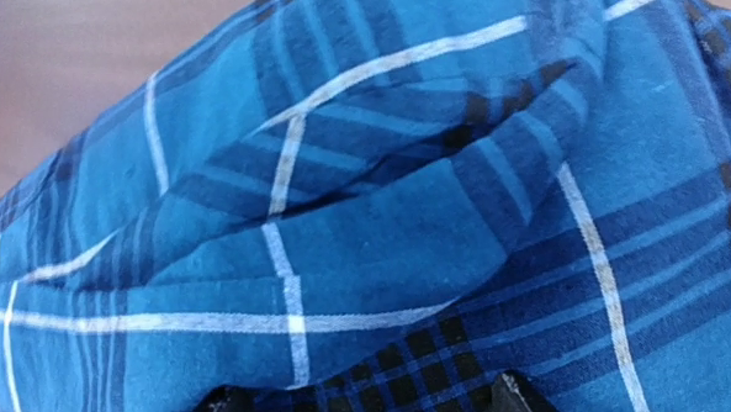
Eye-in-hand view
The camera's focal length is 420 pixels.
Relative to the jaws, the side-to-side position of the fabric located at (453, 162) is 17 millimetres to the right.
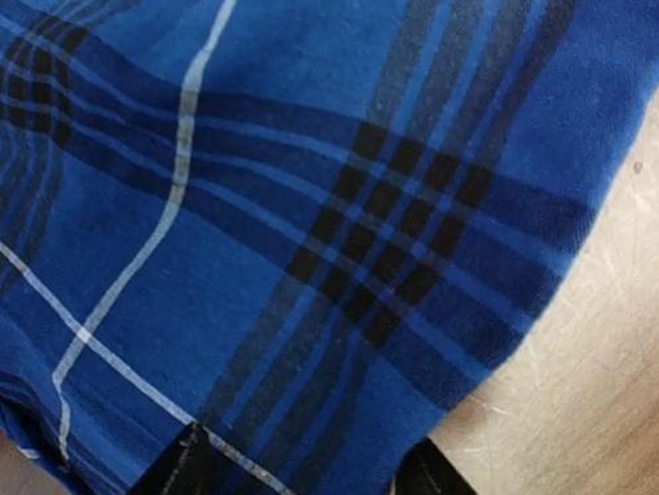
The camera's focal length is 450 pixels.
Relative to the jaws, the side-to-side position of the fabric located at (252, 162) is 12 millimetres to the left.
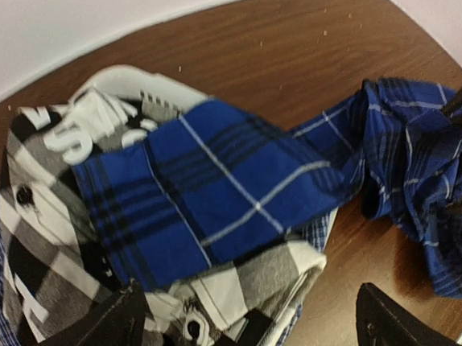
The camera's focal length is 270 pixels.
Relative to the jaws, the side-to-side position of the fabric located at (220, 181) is 21 millimetres to the left.
